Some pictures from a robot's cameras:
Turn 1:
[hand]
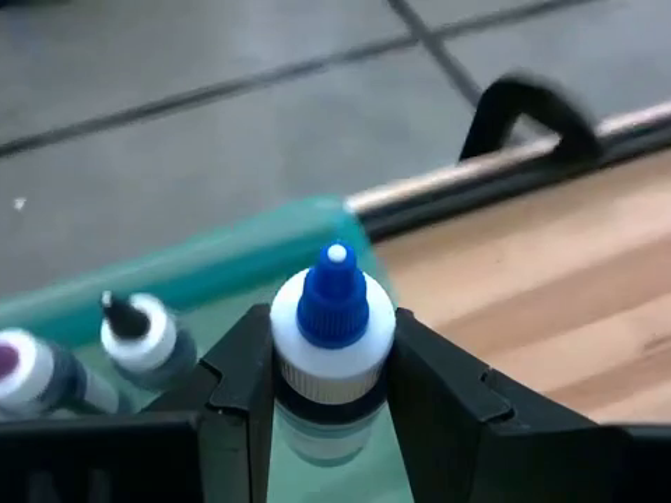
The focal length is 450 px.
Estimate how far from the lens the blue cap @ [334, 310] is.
Depth: 82 millimetres.
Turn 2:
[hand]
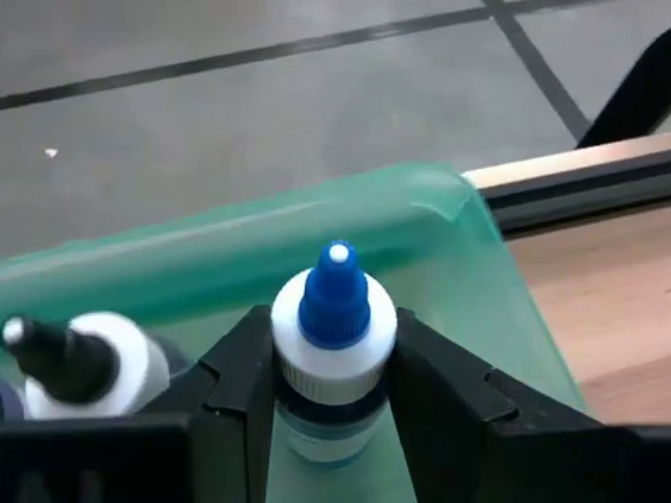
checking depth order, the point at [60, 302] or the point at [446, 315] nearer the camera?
That's the point at [60, 302].
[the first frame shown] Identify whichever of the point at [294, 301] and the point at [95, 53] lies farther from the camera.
That would be the point at [95, 53].
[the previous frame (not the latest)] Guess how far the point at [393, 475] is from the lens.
238 millimetres or so.
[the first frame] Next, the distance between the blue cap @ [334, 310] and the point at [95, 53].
I'd say 2001 millimetres.
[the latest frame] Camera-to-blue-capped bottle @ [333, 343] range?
I'd estimate 86 millimetres.
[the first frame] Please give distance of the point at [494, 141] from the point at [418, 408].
Around 330 millimetres, point to point.
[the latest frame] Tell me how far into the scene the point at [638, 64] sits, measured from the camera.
I'd estimate 268 millimetres.
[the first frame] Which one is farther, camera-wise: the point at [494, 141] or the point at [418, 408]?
The point at [494, 141].
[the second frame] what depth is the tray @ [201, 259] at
Somewhere near 179 millimetres.
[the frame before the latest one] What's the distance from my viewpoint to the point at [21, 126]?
Roughly 1471 millimetres from the viewpoint.
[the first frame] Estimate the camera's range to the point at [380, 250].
Roughly 312 millimetres from the viewpoint.
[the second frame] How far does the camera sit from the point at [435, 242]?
Approximately 200 millimetres.
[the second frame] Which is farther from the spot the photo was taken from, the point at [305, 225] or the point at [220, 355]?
The more distant is the point at [305, 225].
